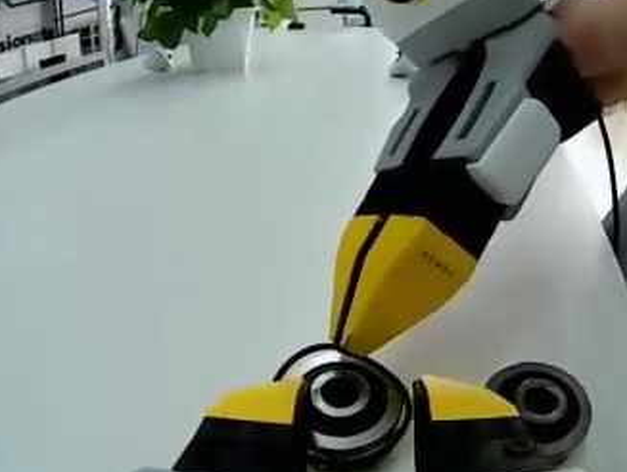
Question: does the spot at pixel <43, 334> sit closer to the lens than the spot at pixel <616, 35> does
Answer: no

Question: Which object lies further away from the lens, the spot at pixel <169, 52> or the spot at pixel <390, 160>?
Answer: spot at pixel <169, 52>

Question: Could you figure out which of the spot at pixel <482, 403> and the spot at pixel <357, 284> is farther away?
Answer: spot at pixel <357, 284>

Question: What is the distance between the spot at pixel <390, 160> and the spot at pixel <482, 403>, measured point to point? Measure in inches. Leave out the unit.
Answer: 4.0

